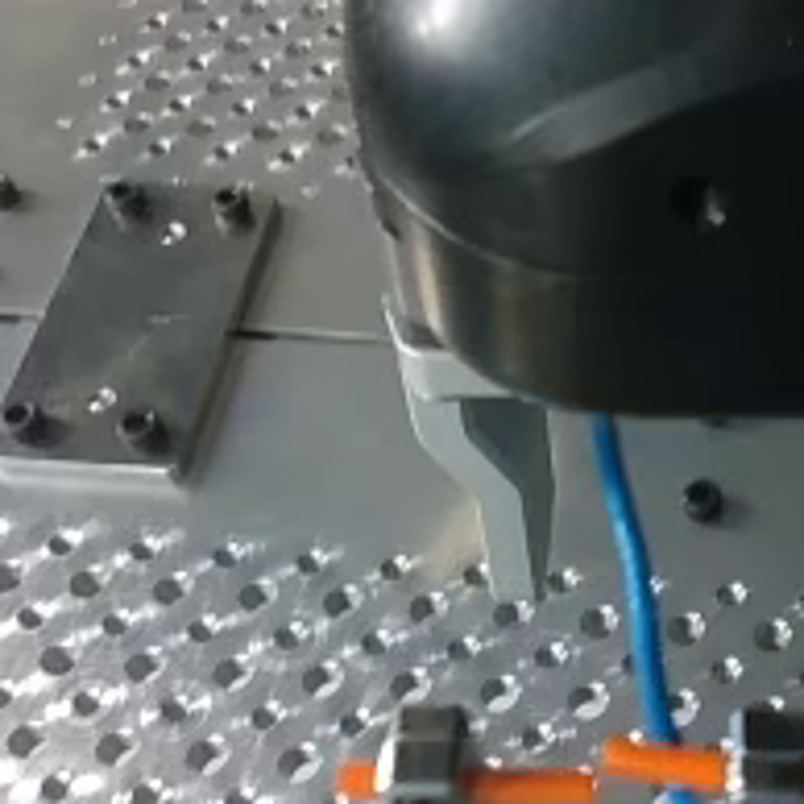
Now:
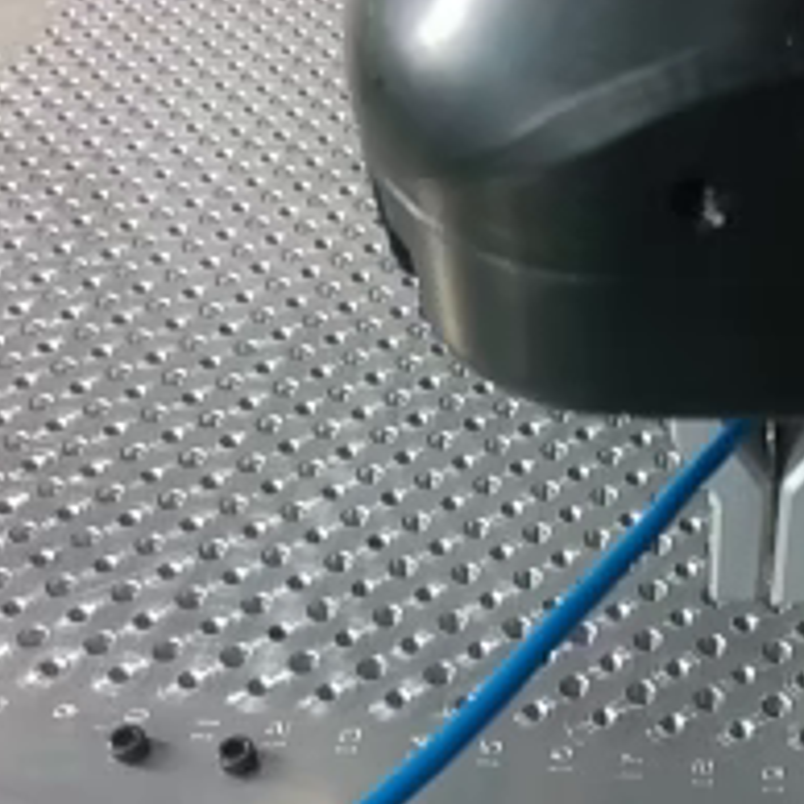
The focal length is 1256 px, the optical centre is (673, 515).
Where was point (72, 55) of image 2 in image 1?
out of view
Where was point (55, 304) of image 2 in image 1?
out of view
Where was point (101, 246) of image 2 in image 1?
out of view
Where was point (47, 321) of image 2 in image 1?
out of view
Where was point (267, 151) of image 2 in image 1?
out of view
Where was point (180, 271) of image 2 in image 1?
out of view
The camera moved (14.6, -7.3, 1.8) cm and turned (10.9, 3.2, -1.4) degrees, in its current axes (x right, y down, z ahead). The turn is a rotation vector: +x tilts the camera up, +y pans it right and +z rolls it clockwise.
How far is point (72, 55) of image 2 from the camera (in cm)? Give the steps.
Same point in image 1: out of view, so can't triangulate
Depth by eye ≈ 61.5 cm
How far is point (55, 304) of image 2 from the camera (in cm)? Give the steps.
Same point in image 1: out of view, so can't triangulate
Depth by eye ≈ 48.1 cm
